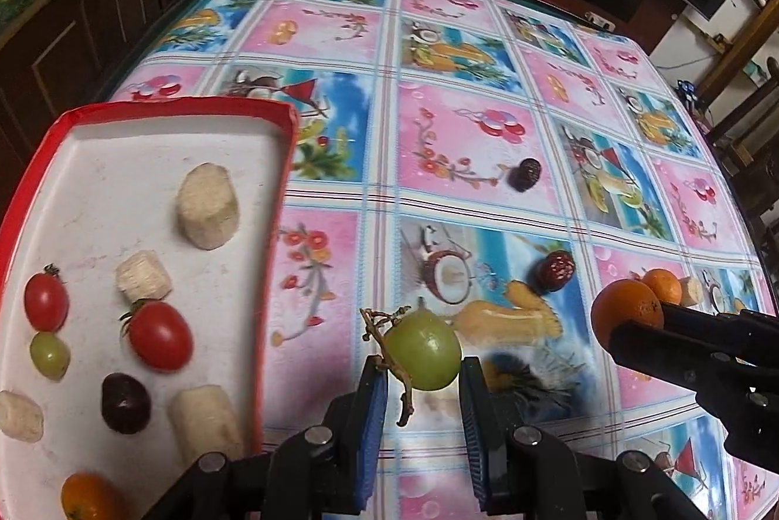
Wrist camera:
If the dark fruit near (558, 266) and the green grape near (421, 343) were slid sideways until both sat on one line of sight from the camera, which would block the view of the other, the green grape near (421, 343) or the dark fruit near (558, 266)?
the green grape
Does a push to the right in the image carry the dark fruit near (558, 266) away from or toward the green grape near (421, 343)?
away from
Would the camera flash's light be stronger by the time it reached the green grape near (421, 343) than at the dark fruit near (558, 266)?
yes
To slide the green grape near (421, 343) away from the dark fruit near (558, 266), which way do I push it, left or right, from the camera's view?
left
